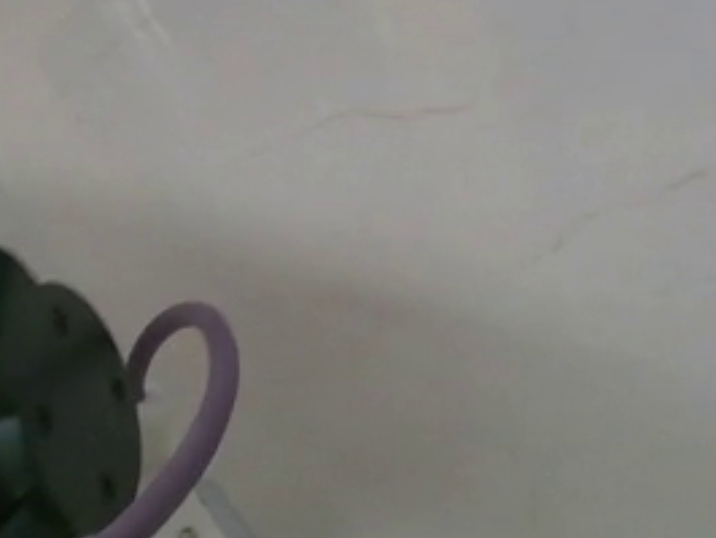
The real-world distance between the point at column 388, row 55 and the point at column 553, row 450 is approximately 10 inches.
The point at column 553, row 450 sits 15 inches from the camera.
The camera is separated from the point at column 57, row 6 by 30 inches.
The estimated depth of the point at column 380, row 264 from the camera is 19 inches.
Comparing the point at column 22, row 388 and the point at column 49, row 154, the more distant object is the point at column 49, row 154.
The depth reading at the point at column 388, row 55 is 23 inches.
